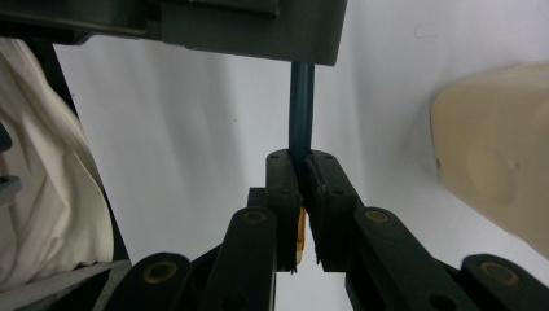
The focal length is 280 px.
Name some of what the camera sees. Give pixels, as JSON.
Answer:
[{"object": "thin dark rod", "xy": [301, 110]}]

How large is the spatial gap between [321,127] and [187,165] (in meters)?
0.103

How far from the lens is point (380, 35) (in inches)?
7.26

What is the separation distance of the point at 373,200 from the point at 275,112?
10.1cm

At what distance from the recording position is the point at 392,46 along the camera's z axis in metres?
0.186

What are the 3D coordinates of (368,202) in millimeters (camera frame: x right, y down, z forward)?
(73, 37, 216)

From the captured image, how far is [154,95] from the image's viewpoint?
198 millimetres

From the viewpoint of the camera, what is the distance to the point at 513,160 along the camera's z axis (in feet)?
0.409

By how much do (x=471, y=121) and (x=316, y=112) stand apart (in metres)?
0.091

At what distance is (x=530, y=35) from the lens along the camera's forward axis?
183mm

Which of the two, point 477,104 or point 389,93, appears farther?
point 389,93

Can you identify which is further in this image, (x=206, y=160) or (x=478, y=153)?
(x=206, y=160)

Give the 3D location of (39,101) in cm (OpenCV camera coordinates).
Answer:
(-20.6, -4.7, 24.6)

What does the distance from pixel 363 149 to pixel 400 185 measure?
42mm

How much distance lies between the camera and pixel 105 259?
34.1 cm

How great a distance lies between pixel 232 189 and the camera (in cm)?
21.6

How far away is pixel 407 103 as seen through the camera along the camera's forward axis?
196 millimetres

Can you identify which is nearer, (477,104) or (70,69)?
(477,104)
